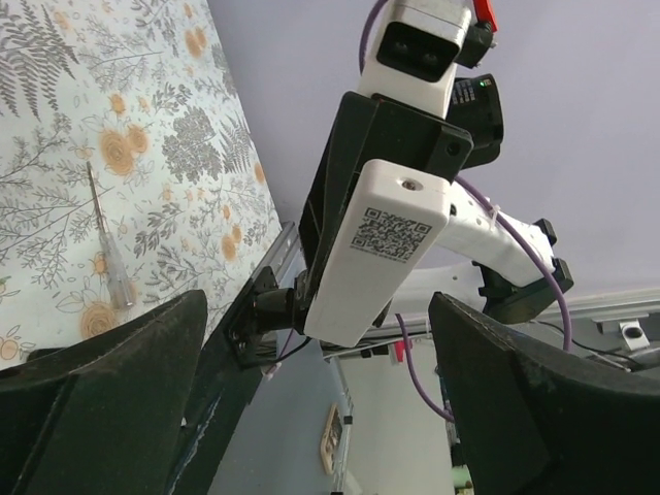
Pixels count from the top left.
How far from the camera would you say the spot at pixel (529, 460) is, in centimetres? About 7.7 cm
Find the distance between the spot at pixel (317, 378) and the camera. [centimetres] About 86.3 cm
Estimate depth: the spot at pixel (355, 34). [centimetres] About 69.5 cm
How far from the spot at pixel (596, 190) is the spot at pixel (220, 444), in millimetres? About 762 mm
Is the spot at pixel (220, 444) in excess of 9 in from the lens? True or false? True
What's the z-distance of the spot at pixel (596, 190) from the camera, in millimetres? About 739 mm
